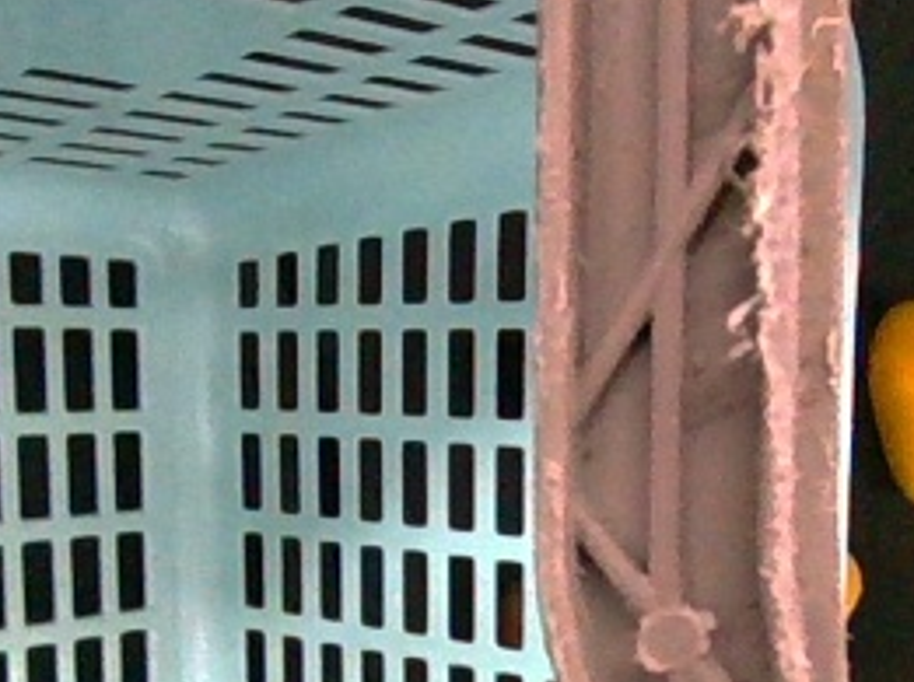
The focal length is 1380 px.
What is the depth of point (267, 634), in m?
0.368
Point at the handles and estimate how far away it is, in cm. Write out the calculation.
Location: (698, 393)
Endpoints: (537, 530), (841, 531)
Apparent size = √((841 - 537)² + (531 - 530)²) = 304 px
Real size ≈ 1.7 cm
Distance = focal length · real size / apparent size = 1380 · 1.7 / 304 = 7.7 cm
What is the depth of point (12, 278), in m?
0.341
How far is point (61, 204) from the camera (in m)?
0.341
